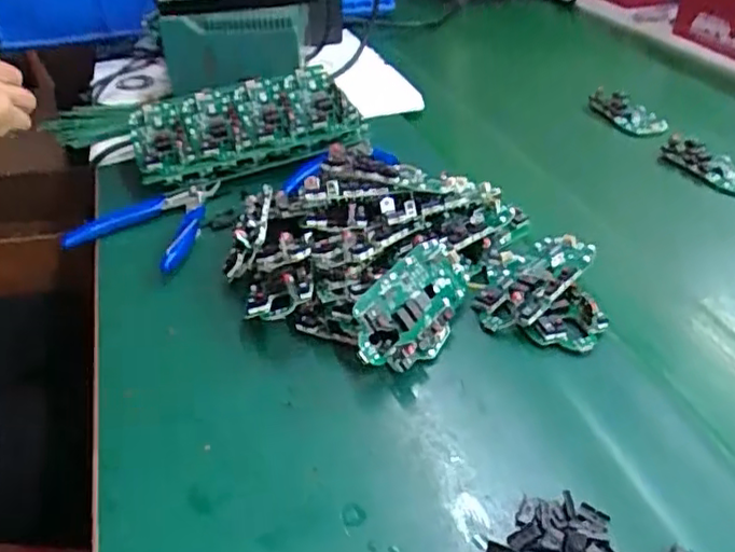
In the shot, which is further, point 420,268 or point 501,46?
point 501,46

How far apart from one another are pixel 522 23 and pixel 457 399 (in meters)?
0.876

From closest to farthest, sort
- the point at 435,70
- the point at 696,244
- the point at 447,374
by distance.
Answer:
the point at 447,374 → the point at 696,244 → the point at 435,70

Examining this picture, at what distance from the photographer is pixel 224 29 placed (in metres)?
0.701

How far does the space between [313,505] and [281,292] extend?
0.453ft

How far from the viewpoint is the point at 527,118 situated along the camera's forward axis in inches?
48.11

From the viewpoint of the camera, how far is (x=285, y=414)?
37.2 centimetres

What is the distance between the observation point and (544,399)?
0.368 m

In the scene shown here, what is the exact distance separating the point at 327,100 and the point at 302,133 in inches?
1.84

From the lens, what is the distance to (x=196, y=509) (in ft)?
1.080

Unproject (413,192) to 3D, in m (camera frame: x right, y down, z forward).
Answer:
(0.030, -0.056, 0.451)

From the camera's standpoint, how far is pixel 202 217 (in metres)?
0.534

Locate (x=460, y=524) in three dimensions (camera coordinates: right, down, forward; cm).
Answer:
(4.2, 11.3, 30.7)

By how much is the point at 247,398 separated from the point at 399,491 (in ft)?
0.351

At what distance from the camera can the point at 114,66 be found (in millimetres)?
867

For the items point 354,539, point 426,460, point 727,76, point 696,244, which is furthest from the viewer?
point 727,76

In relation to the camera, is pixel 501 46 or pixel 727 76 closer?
pixel 727 76

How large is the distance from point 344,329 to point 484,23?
76.5 cm

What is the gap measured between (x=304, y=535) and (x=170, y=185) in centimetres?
34.8

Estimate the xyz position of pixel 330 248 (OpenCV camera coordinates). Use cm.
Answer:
(-2.4, -1.8, 43.2)

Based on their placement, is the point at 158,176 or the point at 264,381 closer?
the point at 264,381

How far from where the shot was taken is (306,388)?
384mm

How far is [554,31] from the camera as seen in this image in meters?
1.148
